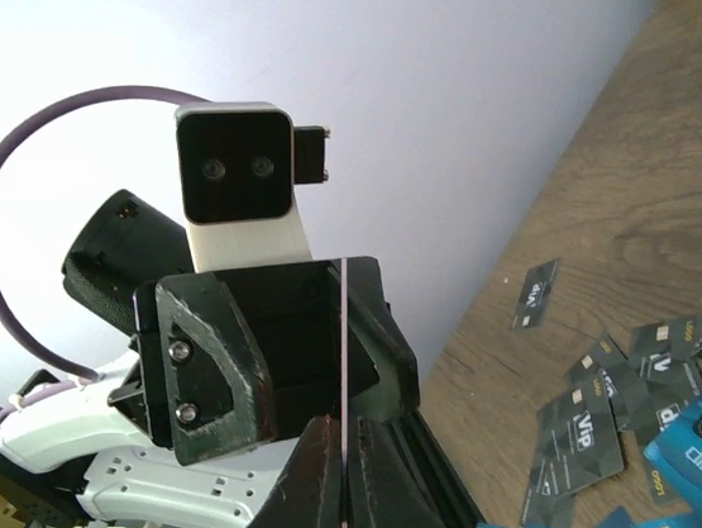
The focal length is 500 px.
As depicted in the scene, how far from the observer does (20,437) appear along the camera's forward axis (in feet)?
1.276

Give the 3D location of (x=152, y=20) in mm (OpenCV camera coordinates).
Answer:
(-257, -314, 626)

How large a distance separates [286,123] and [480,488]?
0.408 meters

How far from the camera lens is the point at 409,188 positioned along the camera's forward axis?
723 millimetres

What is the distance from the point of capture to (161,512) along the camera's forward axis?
415 millimetres

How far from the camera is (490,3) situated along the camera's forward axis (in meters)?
0.700

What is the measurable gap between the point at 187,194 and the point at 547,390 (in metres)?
0.387

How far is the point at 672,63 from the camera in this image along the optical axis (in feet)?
1.803

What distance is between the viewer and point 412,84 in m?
0.703

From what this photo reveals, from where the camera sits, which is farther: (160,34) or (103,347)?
(103,347)

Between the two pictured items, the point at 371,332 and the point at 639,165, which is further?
the point at 639,165

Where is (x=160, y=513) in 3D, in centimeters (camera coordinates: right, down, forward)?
(-16.5, 21.6, 41.6)

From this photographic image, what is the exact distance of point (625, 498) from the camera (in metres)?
0.328

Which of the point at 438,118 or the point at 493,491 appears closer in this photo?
the point at 493,491

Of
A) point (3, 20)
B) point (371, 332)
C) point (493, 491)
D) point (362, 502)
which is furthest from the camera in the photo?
point (3, 20)

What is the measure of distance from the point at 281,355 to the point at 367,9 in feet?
2.055

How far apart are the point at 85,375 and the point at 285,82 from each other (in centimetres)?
47.6

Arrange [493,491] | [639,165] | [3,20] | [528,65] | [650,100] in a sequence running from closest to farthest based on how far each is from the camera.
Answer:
[493,491], [639,165], [650,100], [3,20], [528,65]

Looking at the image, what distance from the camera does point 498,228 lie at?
2.444 feet

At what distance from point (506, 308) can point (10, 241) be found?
0.649 m

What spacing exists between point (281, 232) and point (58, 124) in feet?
1.867

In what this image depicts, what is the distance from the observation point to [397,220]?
72.8cm

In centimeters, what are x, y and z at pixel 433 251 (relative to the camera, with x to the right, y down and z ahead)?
(12.2, -1.9, 73.9)
